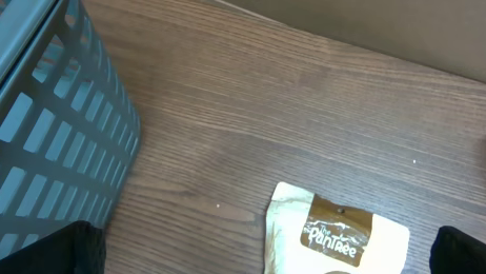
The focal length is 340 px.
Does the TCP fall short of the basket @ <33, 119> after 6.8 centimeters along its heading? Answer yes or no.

Yes

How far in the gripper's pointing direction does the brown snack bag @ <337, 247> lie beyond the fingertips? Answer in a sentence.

The approach-axis offset between the TCP and the brown snack bag @ <337, 247> is 19.2 centimeters.

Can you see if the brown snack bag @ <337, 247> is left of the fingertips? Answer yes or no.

No

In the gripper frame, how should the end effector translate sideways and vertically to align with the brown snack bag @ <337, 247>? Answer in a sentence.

The in-plane displacement from the gripper axis to the brown snack bag @ <337, 247> amounts to 7.6 centimeters right and 20.3 centimeters down.

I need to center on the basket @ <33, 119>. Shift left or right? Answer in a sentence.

Aligning the TCP with the basket @ <33, 119> requires a shift to the left.

